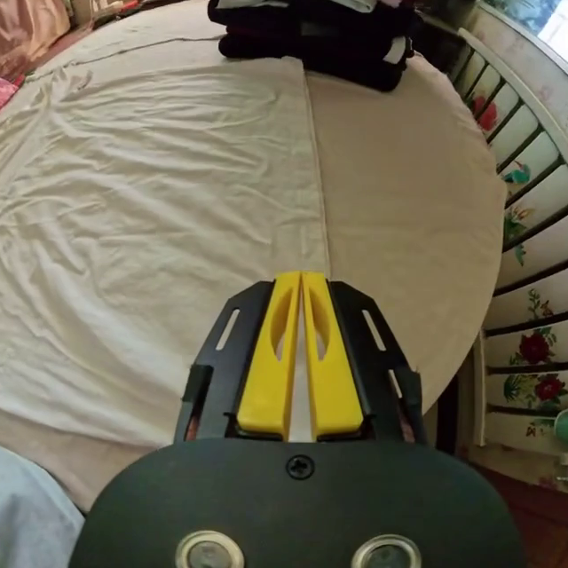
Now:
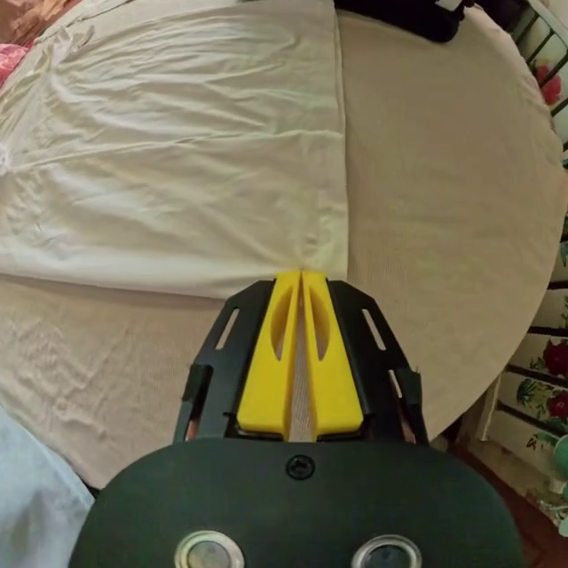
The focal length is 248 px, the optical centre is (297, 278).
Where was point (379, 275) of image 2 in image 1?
[359, 278]
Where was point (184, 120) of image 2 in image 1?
[187, 159]
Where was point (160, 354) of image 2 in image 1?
[168, 360]
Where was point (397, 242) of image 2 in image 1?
[370, 251]
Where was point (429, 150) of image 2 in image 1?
[388, 180]
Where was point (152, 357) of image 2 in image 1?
[160, 364]
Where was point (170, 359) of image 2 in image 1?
[179, 364]
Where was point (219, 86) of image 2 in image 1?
[218, 132]
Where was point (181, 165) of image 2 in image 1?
[187, 196]
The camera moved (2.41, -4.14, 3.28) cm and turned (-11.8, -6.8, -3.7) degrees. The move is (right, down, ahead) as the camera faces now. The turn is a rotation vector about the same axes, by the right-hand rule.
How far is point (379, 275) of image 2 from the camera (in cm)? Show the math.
Match in image 1: (359, 278)
Lens distortion: small
Corrected for the turn = (359, 278) rotated by (11.8, 6.8, 3.7) degrees = (395, 230)
Disparity in y = 230 - 275 = -45 px
Pixels from centre = 230 - 278 = -48 px
Depth = (focal length * move down - pixels from centre * move ahead) / disparity = (248 * (-4.14) - (-48) * 3.28) / (-45) = (-1026.72 - (-157.44)) / (-45) = -869.28 / (-45) = 19.3 cm
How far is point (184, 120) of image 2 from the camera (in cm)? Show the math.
Match in image 1: (187, 159)
Lens distortion: too large to triangulate
Depth by eye ≈ 20.4 cm
